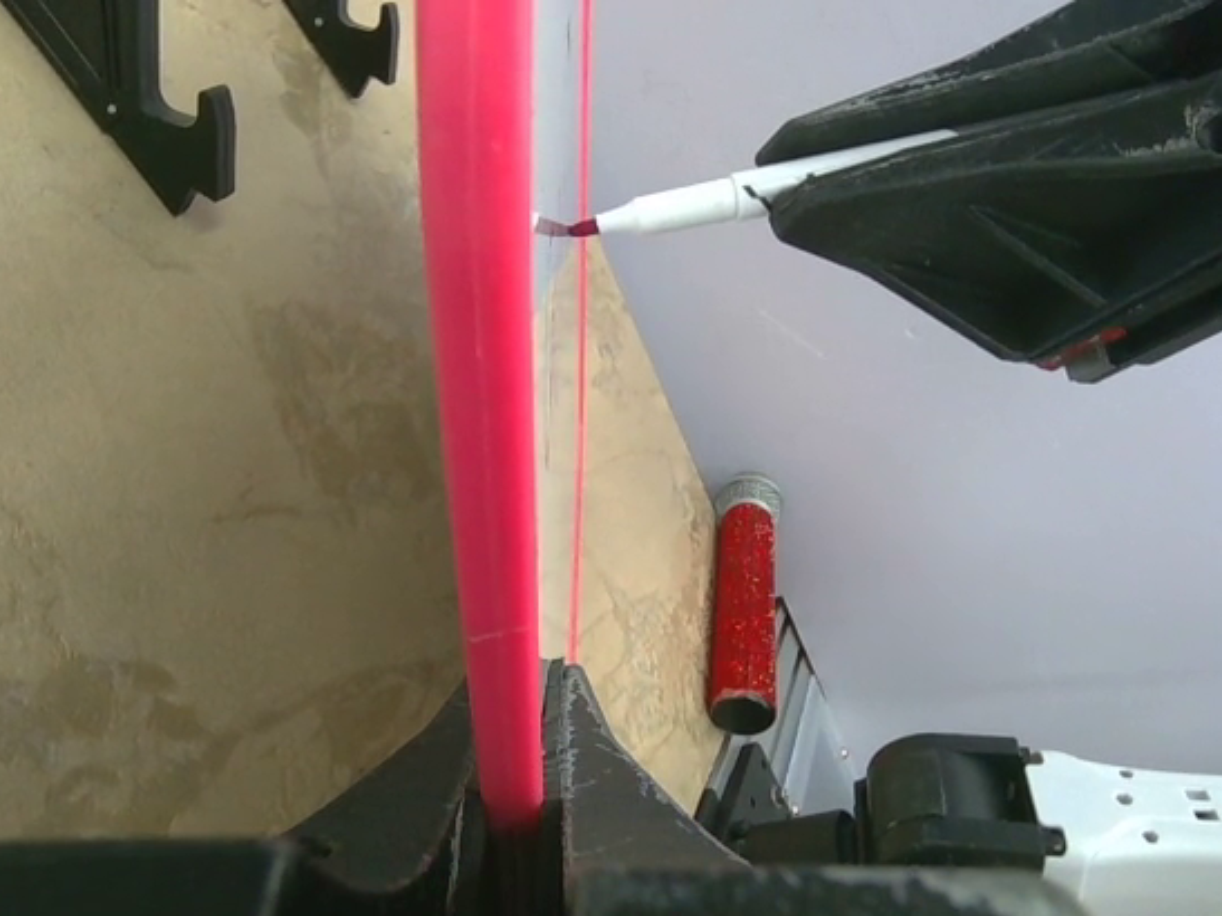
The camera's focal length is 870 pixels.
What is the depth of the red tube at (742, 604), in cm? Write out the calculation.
Real span ≈ 4.3 cm
Edges: (711, 604), (776, 606)
Span in the image = sqrt((776 - 711)^2 + (606 - 604)^2) = 65 px
Depth = focal length * real span / span in the image = 870 * 4.3 / 65 = 57.6 cm
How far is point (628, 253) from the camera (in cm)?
64.2
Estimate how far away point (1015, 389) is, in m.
0.600
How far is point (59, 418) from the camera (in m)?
0.213
